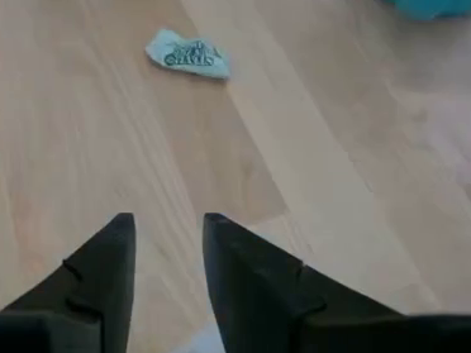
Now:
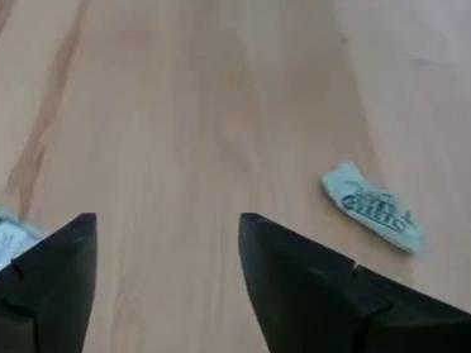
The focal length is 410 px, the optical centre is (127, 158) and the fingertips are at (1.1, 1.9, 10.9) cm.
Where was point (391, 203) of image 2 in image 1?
[201, 46]
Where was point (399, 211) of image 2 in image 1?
[207, 50]
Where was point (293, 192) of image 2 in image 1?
[126, 70]
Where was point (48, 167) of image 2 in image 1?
out of view
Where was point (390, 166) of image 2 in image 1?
[199, 18]
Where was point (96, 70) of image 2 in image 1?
out of view
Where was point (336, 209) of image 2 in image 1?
[161, 69]
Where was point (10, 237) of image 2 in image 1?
out of view
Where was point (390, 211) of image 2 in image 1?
[200, 52]
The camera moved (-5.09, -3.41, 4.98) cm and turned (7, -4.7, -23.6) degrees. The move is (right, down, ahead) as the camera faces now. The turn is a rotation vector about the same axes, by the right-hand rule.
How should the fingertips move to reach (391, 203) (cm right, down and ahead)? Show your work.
Match in image 1: (201, 46)
Lens distortion: small
With the camera's turn undone = (201, 46) rotated by (-7, 4.7, 23.6) degrees = (262, 141)
Shift in x = 262 - 391 = -129 px
Pixels from centre = 262 - 127 = 135 px
Depth = (focal length * move right - pixels from centre * move ahead) / shift = (410 * (-5.09) - 135 * 4.98) / (-129) = (-2086.9 - 672.3) / (-129) = -2759.2 / (-129) = 21.4 cm
Right of the camera ≈ 14.0 cm
Down from the camera ≈ 2.4 cm
From the fingertips = (right, down, depth) - fingertips = (14.0, 2.4, 21.4) - (1.1, 1.9, 10.9) = (12.9, 0.5, 10.5) cm
Is that point where the fingertips would close? no
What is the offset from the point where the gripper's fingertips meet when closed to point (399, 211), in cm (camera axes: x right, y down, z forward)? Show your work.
Match in image 1: (207, 50)
Lens distortion: small
With the camera's turn undone = (207, 50) rotated by (-7, 4.7, 23.6) degrees = (267, 147)
Shift in x = 267 - 399 = -132 px
Pixels from centre = 267 - 127 = 140 px
Depth = (focal length * move right - pixels from centre * move ahead) / shift = (410 * (-5.09) - 140 * 4.98) / (-132) = (-2086.9 - 697.2) / (-132) = -2784.1 / (-132) = 21.1 cm
Right of the camera = (x - centre x) * depth / focal length = (399 - 127) * 21.1 / 410 = 14.0 cm
Down from the camera = (y - centre y) * depth / focal length = (211 - 158) * 21.1 / 410 = 2.7 cm
From the fingertips = (right, down, depth) - fingertips = (14.0, 2.7, 21.1) - (1.1, 1.9, 10.9) = (12.9, 0.8, 10.2) cm
Is that point where the fingertips would close? no
